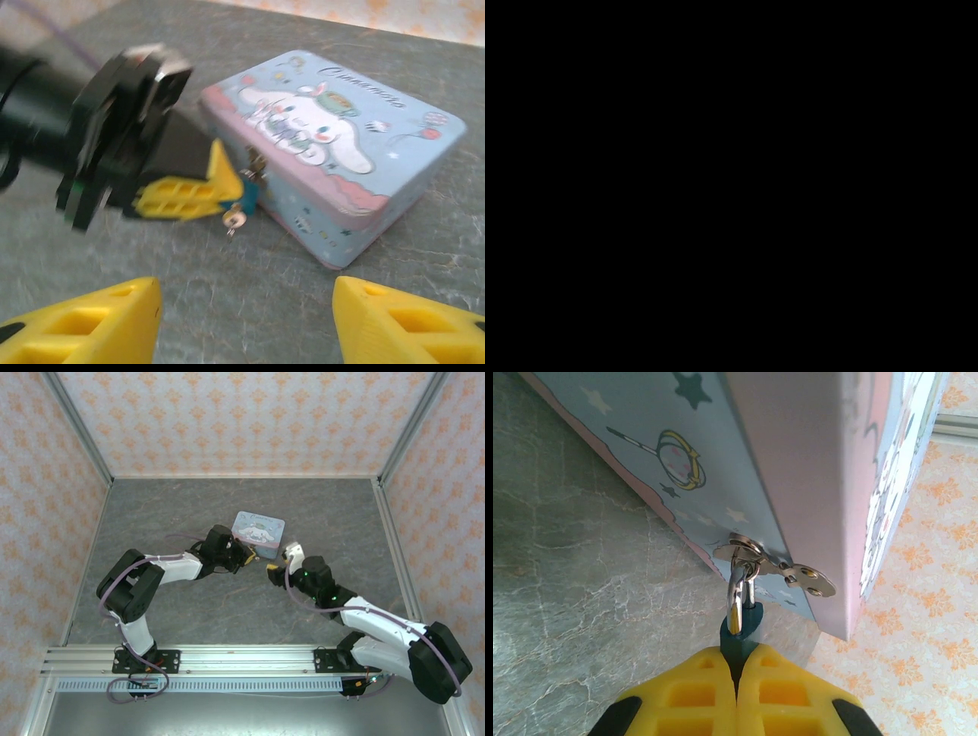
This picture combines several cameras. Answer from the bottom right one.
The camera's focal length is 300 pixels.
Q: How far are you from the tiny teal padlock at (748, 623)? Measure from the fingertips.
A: Around 0.7 in
